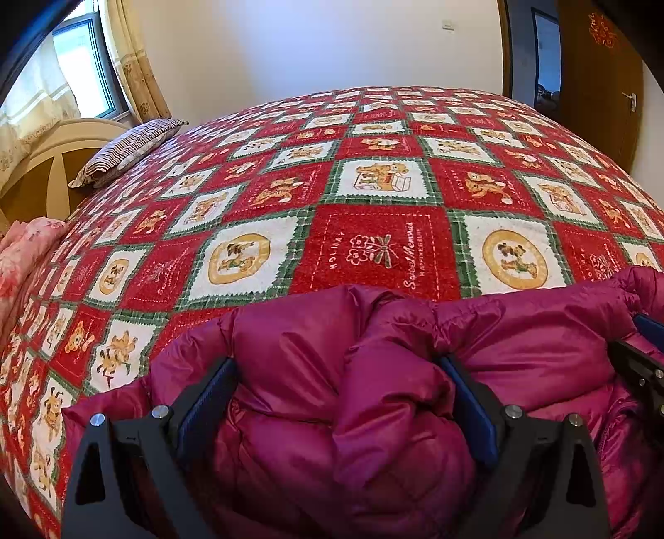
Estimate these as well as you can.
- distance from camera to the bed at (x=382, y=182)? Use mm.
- Maybe 203 millimeters.
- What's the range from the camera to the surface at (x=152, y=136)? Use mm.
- Roughly 821 millimeters from the viewpoint.
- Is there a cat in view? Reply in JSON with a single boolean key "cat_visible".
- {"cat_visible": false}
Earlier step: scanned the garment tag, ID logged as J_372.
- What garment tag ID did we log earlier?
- J_372
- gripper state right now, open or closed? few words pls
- Open, jaws apart
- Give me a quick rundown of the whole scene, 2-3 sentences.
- A bedroom seen through a wide-angle camera, with a bed under a red, white and green patchwork-style cover with teddy bear prints. Puffy purple fabric fills the foreground around the dark gripper parts. A striped pillow and a curtained window are on the left, and a brown door stands open at the back right.
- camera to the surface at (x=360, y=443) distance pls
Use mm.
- Maybe 67 millimeters.
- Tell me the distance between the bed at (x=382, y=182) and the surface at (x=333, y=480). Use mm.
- Looks like 208 millimeters.
